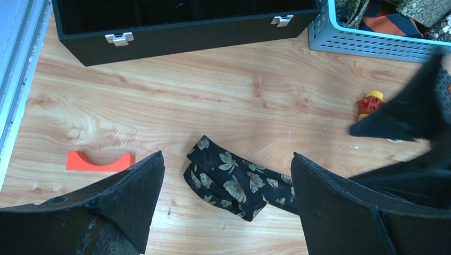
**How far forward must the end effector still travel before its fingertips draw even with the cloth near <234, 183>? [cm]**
5.8

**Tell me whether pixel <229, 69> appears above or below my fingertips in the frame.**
above

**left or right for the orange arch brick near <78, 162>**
left

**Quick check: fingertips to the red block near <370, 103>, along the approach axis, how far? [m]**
0.203

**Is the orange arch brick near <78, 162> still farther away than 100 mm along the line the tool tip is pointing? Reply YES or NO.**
NO

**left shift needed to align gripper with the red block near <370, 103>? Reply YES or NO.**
NO

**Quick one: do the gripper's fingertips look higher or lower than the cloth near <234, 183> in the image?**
higher

